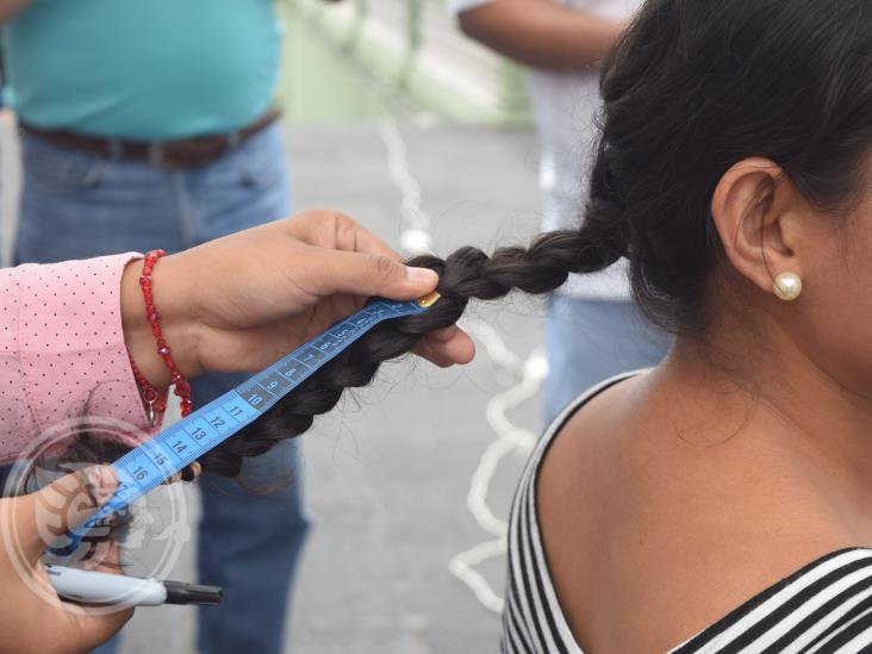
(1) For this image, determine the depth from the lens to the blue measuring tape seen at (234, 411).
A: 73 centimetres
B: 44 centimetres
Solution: A
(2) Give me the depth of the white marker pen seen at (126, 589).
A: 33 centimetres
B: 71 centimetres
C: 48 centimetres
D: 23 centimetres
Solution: B
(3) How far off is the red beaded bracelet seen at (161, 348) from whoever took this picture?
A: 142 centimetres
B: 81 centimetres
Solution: B
